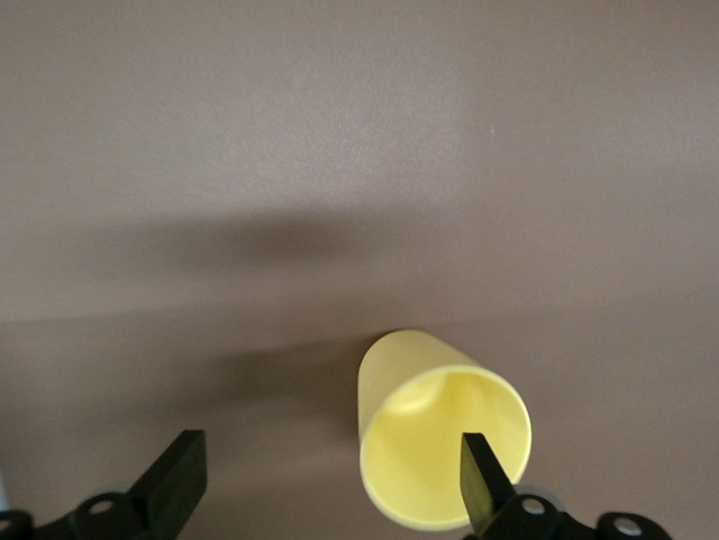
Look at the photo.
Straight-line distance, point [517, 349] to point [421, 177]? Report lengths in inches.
5.0 inches.
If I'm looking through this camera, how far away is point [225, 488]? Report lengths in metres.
0.266 metres.
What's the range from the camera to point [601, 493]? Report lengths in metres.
0.316 metres.
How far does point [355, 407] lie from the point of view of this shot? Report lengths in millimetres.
269 millimetres.
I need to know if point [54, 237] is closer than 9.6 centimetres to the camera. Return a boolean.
False
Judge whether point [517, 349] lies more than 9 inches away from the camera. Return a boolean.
True
